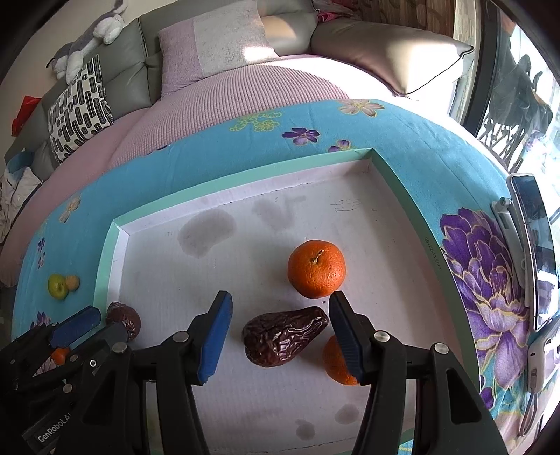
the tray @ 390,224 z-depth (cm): 17
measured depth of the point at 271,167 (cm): 18
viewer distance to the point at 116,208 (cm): 25
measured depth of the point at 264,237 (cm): 18
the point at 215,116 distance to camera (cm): 34
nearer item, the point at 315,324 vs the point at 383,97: point at 315,324
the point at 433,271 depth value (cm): 13
